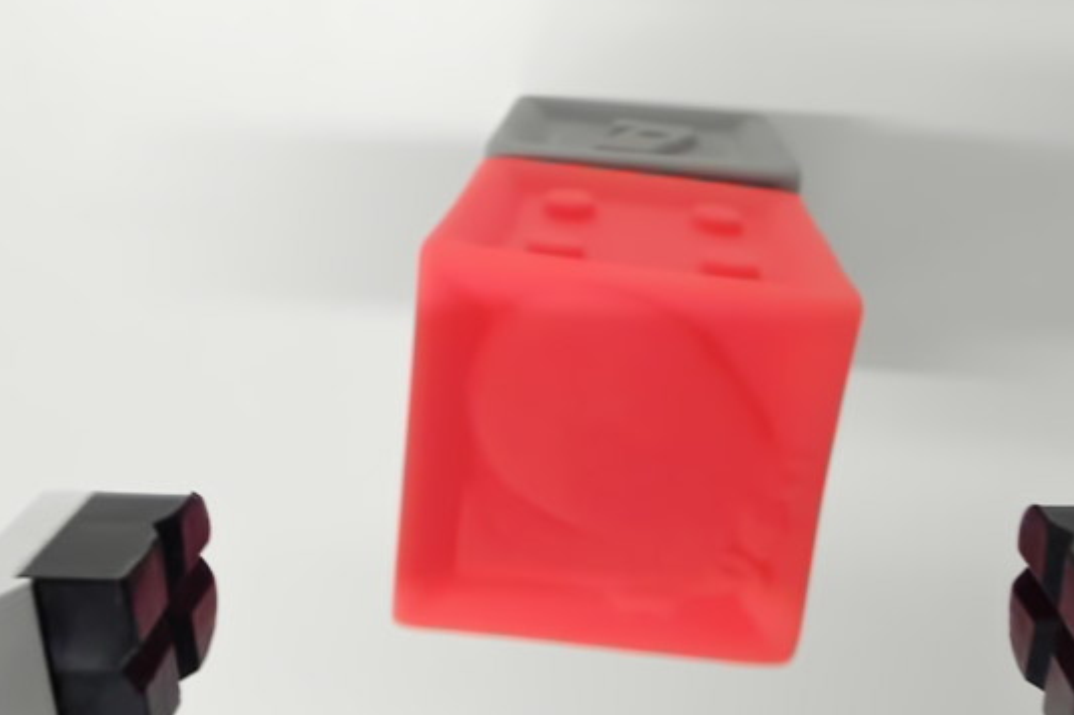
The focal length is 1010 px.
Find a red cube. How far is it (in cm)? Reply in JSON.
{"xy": [634, 341], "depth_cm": 12.1}
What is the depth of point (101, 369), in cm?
23.6
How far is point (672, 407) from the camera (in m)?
0.123
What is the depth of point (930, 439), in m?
0.241
